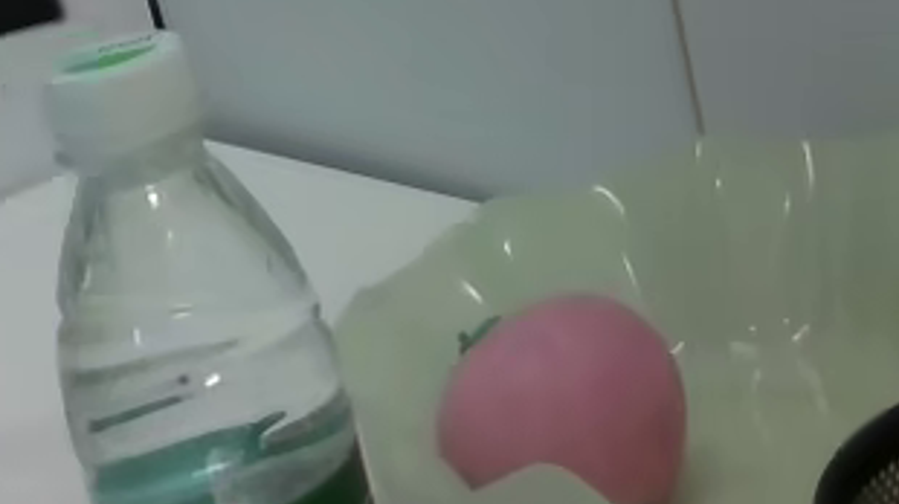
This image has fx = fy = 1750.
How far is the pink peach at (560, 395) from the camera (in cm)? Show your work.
True size ~ 6.1 cm
Edges: (449, 374), (683, 419)
Size in the image = sqrt((683 - 449)**2 + (419 - 374)**2) = 238 px
Depth = focal length * true size / size in the image = 1750 * 6.1 / 238 = 44.9 cm
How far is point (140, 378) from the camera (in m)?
0.360
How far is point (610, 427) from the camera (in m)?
0.446
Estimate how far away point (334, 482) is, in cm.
37.1
